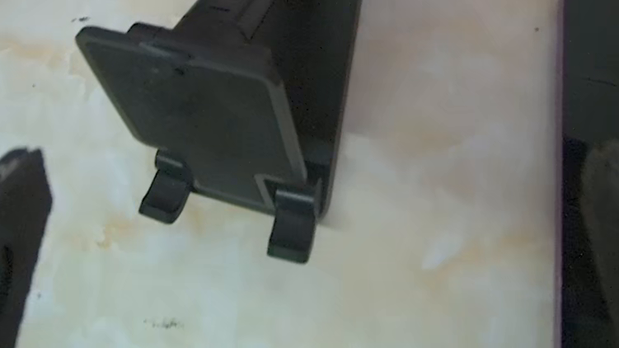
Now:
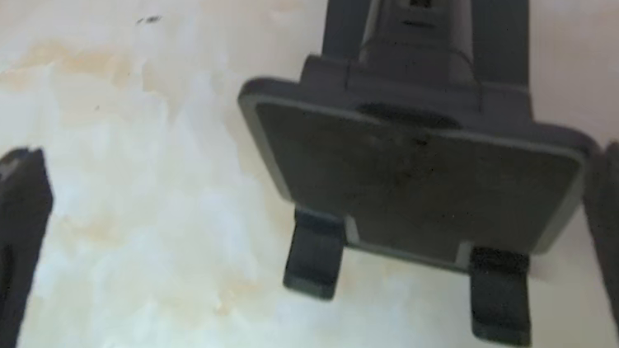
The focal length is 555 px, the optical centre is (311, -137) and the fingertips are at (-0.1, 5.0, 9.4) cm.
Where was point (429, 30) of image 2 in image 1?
[226, 13]
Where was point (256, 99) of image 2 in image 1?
[85, 39]
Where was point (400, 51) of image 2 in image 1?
[197, 23]
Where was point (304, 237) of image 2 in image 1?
[161, 180]
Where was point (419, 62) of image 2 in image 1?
[207, 30]
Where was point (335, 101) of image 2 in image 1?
[132, 41]
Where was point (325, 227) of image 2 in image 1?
[176, 172]
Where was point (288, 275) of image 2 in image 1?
[143, 205]
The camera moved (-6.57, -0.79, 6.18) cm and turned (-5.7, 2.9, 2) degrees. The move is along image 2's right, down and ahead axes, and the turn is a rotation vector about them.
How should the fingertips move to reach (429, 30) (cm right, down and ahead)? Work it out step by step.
Same point in image 1: (226, 13)
Lens distortion: small
Corrected for the turn = (226, 13) rotated by (5.7, -2.9, -2) degrees = (203, -41)
Disparity in x = 203 - 429 = -226 px
Pixels from centre = 203 - 311 = -108 px
Depth = (focal length * move right - pixels from centre * move ahead) / disparity = (555 * (-6.57) - (-108) * 6.18) / (-226) = (-3646.35 - (-667.44)) / (-226) = -2978.91 / (-226) = 13.2 cm
Right of the camera ~ 2.8 cm
Down from the camera ~ 3.7 cm
Offset = (right, down, depth) - fingertips = (2.8, 3.7, 13.2) - (-0.1, 5.0, 9.4) = (2.9, -1.3, 3.8) cm
Between the fingers? no
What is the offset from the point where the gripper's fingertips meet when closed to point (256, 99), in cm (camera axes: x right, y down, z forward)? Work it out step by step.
Same point in image 1: (85, 39)
Lens distortion: small
Corrected for the turn = (85, 39) rotated by (5.7, -2.9, -2) degrees = (64, -9)
Disparity in x = 64 - 256 = -192 px
Pixels from centre = 64 - 311 = -247 px
Depth = (focal length * move right - pixels from centre * move ahead) / disparity = (555 * (-6.57) - (-247) * 6.18) / (-192) = (-3646.35 - (-1526.46)) / (-192) = -2119.89 / (-192) = 11.0 cm
Right of the camera ~ -1.1 cm
Down from the camera ~ 4.4 cm
Offset = (right, down, depth) - fingertips = (-1.1, 4.4, 11.0) - (-0.1, 5.0, 9.4) = (-1.0, -0.6, 1.6) cm
Between the fingers? no
